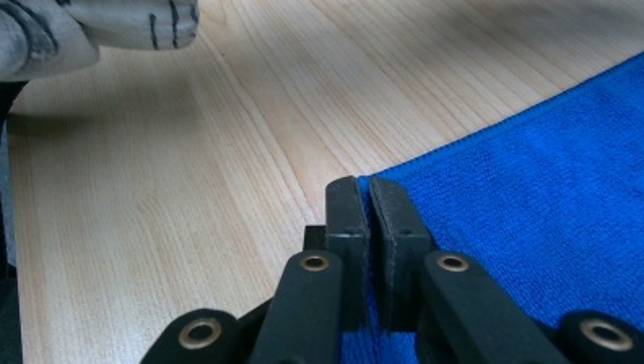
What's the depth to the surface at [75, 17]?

12.6 cm

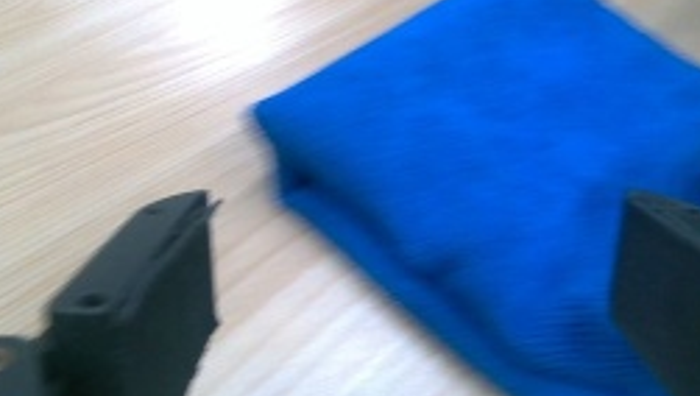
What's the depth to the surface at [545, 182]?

19.3 cm

